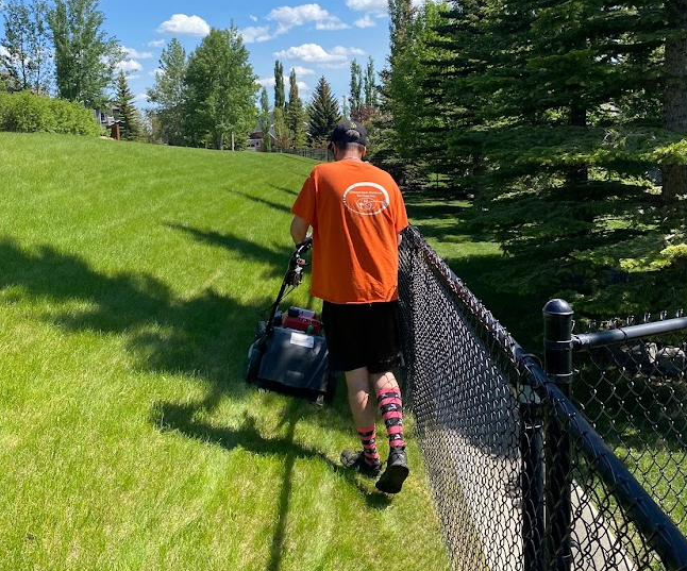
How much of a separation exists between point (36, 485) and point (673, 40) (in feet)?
22.0

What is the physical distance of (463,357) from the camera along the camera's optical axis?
2.92 m

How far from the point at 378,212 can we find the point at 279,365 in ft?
4.74

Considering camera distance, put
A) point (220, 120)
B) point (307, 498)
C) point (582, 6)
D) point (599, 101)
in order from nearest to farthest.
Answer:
point (307, 498), point (582, 6), point (599, 101), point (220, 120)

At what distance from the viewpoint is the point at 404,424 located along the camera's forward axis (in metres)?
4.43

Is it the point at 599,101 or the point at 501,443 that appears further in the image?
the point at 599,101

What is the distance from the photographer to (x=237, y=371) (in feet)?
15.2

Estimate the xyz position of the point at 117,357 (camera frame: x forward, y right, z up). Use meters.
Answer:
(4.28, -1.60, -0.51)

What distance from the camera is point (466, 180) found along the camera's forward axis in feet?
36.5

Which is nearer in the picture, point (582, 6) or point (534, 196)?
point (582, 6)

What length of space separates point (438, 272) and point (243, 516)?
1.69 meters

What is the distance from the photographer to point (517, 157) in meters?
6.03

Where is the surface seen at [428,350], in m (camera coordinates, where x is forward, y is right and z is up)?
(3.97, 0.56, -0.43)

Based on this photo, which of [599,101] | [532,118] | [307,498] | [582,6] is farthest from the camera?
[532,118]

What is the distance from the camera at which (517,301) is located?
9277mm

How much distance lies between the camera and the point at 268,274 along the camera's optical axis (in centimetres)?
791

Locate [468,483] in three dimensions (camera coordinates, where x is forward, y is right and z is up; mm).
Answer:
(3336, 698, -1104)

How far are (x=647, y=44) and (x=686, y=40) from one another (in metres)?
0.40

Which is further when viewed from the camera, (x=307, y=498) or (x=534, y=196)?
(x=534, y=196)

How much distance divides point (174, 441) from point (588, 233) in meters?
5.64

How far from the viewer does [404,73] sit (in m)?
23.1

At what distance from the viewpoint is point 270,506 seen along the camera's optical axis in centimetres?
306

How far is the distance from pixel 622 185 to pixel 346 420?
179 inches
